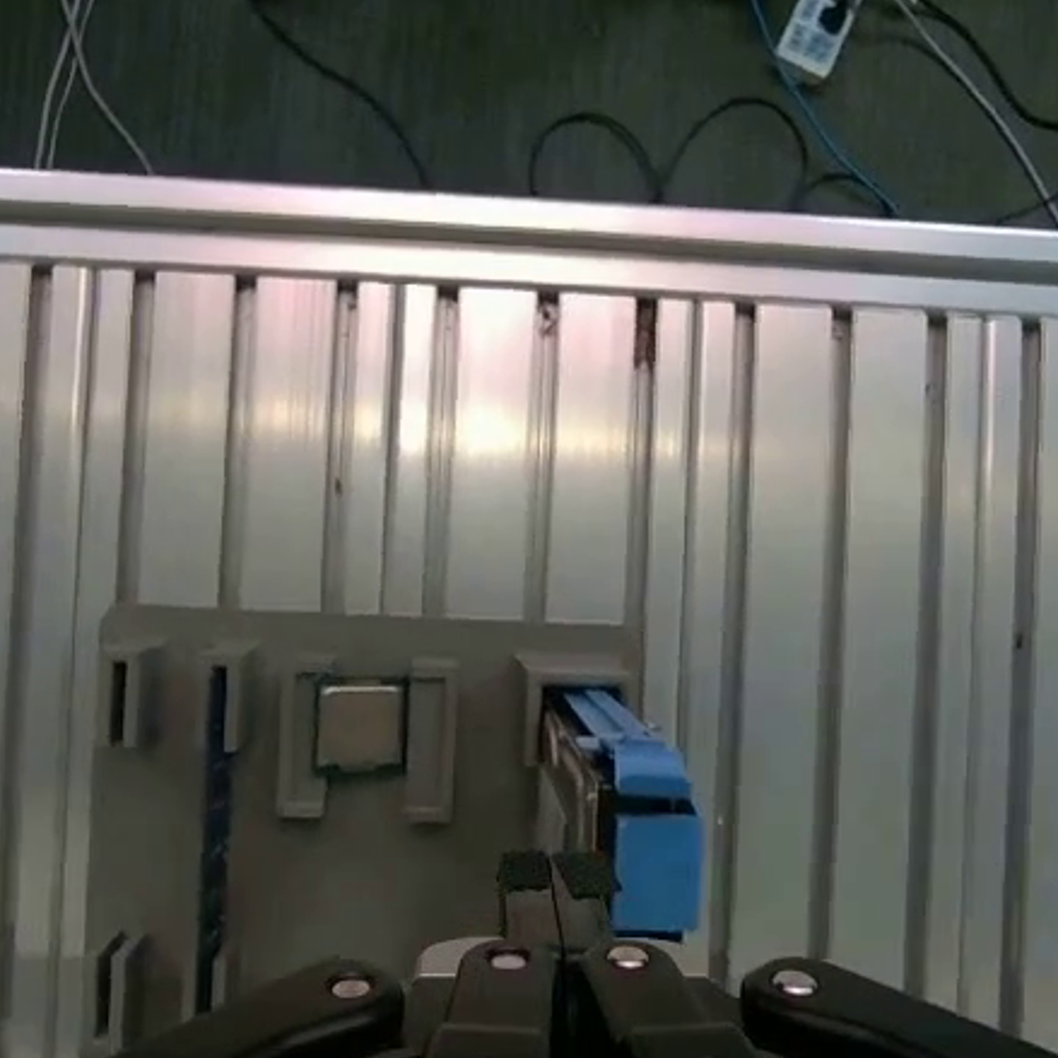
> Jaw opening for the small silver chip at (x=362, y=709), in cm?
3.2 centimetres
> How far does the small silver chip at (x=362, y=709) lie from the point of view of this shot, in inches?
14.0 inches
